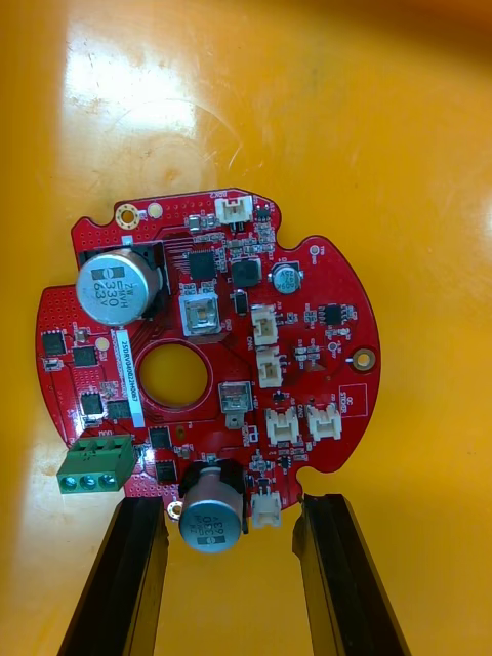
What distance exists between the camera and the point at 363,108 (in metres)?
0.105

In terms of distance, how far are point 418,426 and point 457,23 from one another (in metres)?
0.114

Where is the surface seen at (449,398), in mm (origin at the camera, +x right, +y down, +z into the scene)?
(68, 26, 127)

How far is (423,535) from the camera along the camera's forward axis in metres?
0.139

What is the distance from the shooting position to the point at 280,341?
0.103m

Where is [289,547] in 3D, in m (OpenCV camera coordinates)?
(0.018, 0.077, 0.134)

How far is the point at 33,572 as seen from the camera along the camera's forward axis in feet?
0.411

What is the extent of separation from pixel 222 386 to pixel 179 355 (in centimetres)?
1.4

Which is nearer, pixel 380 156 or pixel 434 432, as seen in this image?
pixel 380 156

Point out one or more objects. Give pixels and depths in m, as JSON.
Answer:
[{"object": "circuit board", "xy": [205, 349], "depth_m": 0.103}]

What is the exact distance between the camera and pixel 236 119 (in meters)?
0.102

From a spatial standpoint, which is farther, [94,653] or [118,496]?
[118,496]

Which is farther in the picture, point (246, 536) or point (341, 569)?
point (246, 536)

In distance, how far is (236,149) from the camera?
10.3 centimetres

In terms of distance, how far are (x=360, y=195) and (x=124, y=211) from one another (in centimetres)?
6.3

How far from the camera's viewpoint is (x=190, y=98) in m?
0.100

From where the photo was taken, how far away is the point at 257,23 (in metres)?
0.098
